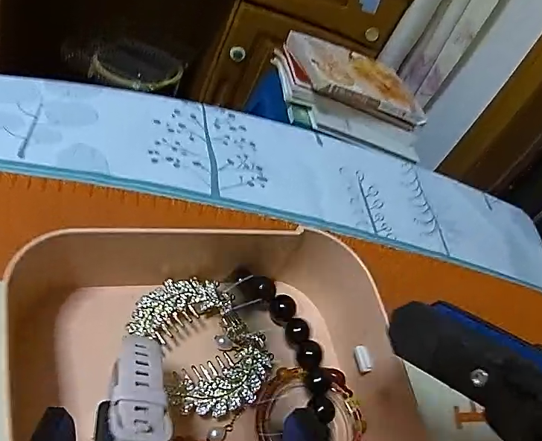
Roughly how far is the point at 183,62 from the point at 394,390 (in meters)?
1.161

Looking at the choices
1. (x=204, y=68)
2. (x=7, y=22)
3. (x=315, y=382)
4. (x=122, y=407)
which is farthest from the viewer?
(x=204, y=68)

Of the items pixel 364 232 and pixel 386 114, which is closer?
pixel 364 232

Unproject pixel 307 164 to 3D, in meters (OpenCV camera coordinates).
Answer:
(0.030, -0.045, 0.366)

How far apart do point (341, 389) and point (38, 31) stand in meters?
1.176

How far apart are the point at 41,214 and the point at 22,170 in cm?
4.1

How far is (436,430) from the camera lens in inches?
10.00

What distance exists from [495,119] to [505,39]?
0.634ft

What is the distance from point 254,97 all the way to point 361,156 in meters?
0.606

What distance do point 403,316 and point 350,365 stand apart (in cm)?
10.6

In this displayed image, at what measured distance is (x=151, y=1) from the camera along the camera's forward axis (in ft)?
3.322

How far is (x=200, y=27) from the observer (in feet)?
3.645

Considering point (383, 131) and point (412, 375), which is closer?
point (412, 375)

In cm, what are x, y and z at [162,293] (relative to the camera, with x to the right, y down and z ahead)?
(-5.4, 3.6, 22.2)

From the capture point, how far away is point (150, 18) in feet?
3.636

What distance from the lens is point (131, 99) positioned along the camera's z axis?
13.21 inches

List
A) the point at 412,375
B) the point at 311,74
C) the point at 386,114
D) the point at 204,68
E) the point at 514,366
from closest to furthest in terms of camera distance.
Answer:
the point at 514,366
the point at 412,375
the point at 311,74
the point at 386,114
the point at 204,68

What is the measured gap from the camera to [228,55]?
3.238 ft

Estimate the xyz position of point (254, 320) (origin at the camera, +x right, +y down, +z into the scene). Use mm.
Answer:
(-9, 54, 244)

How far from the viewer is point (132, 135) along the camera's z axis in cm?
30.8

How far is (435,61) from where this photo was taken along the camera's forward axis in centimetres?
98.8

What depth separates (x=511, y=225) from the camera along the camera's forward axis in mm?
481

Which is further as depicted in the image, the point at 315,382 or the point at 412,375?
the point at 412,375
